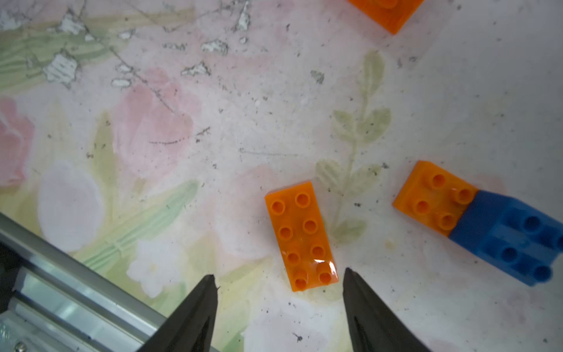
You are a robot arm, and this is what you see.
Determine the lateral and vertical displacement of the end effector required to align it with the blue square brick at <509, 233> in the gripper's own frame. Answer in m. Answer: 0.110m to the right / 0.021m up.
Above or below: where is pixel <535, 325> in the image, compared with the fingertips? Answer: Below.
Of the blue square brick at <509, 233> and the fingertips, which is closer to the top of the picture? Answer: The blue square brick at <509, 233>.
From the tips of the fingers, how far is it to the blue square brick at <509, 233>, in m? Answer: Approximately 0.113m.
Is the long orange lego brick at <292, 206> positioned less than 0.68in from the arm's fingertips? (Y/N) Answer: N.
